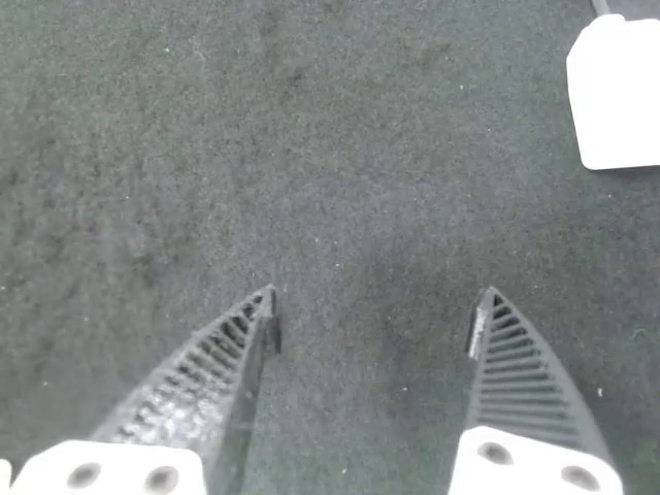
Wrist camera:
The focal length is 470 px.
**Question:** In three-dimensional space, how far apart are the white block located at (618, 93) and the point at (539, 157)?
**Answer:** About 1.2 inches.

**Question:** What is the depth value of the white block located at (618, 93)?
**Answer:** About 6.3 inches.

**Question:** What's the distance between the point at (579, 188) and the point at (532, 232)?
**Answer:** About 0.9 inches.

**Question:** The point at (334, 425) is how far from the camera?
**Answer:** About 6.0 inches.

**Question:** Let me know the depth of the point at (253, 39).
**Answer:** About 7.8 inches.

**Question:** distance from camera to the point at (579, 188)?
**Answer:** About 6.5 inches.

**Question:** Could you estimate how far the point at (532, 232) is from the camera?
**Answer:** About 6.4 inches.

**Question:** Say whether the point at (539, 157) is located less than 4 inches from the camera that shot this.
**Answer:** No.

